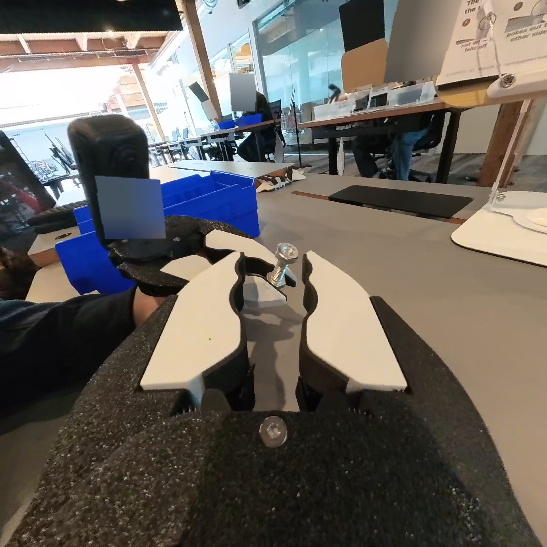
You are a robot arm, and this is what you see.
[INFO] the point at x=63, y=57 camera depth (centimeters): 458.2
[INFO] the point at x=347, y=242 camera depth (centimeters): 35.5
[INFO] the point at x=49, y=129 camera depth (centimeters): 453.0
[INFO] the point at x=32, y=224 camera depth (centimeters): 61.0
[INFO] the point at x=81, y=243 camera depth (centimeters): 27.6
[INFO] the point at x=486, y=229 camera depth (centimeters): 31.3
